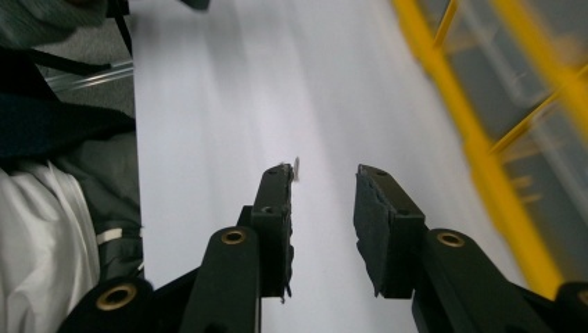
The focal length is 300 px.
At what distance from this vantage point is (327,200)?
27.2 cm

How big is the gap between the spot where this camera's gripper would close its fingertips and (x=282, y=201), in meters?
0.034

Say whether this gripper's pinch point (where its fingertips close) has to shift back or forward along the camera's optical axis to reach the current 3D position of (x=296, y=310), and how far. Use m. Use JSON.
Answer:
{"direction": "forward", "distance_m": 0.128}

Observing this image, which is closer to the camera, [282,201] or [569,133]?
[282,201]

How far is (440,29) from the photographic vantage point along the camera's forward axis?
0.276 meters

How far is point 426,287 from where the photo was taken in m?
0.069

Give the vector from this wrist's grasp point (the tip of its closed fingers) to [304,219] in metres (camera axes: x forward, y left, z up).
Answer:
(0.156, -0.001, -0.038)

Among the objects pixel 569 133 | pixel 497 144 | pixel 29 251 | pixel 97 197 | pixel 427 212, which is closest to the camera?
pixel 569 133

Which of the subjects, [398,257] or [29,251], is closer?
[398,257]

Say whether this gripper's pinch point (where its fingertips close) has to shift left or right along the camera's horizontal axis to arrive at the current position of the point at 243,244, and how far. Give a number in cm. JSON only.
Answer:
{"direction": "left", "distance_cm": 2.0}

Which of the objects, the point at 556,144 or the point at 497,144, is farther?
the point at 497,144

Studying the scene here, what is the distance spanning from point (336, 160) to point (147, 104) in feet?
0.726

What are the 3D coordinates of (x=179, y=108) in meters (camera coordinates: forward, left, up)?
(0.332, 0.125, 0.065)

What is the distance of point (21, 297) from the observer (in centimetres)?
29.2

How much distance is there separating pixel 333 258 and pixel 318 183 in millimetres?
68

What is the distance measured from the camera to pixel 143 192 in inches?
11.72

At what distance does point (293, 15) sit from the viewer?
1.207 ft

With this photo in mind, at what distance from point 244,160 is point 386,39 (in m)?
0.208

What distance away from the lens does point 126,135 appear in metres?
0.427

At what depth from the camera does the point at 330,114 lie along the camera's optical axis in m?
0.308

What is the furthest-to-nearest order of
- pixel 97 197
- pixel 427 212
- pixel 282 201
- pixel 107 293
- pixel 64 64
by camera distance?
pixel 64 64
pixel 97 197
pixel 427 212
pixel 282 201
pixel 107 293

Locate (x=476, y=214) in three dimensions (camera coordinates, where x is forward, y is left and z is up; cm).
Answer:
(25.1, -15.4, -3.9)

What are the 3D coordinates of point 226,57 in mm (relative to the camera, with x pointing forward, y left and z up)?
(354, 78, 130)

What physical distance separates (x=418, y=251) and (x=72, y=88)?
5.355ft

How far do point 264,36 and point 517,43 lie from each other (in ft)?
0.848

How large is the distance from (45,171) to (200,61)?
24.7 cm

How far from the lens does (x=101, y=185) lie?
0.389 m
